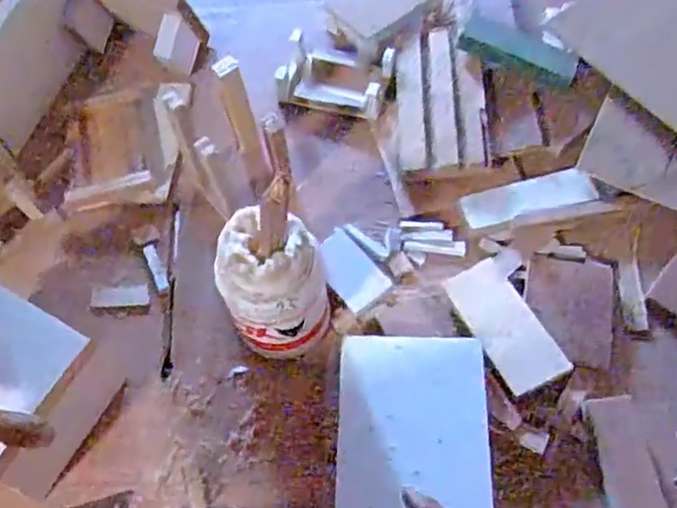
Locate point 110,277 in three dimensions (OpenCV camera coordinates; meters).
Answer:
(-0.204, 0.021, 0.599)

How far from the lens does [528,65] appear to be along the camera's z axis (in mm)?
665

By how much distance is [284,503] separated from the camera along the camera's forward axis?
0.494 meters

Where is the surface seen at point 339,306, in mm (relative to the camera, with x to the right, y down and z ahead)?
(1, 44, 556)

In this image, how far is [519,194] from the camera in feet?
2.000

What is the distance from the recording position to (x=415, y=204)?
0.618 metres

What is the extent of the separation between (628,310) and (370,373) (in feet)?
0.752

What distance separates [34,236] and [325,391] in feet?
1.003

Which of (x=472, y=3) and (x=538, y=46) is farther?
(x=472, y=3)

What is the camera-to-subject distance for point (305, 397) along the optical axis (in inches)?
21.07

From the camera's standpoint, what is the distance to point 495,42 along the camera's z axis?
67.1 cm

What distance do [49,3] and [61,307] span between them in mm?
313

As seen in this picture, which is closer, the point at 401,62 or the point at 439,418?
the point at 439,418

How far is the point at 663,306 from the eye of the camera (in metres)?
0.560

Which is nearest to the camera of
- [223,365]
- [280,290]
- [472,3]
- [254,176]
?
[280,290]

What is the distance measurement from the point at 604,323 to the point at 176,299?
1.202 feet

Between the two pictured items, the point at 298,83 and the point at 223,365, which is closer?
the point at 223,365

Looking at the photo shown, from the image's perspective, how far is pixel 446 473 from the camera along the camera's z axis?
0.474 metres

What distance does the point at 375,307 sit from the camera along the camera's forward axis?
57.0 cm

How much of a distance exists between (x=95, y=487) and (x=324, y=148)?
37.1cm

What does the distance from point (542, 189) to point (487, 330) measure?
15.7 centimetres

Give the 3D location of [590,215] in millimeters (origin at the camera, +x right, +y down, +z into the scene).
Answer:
(228, -35, 604)

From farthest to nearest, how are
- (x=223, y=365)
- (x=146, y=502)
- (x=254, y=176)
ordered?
1. (x=254, y=176)
2. (x=223, y=365)
3. (x=146, y=502)
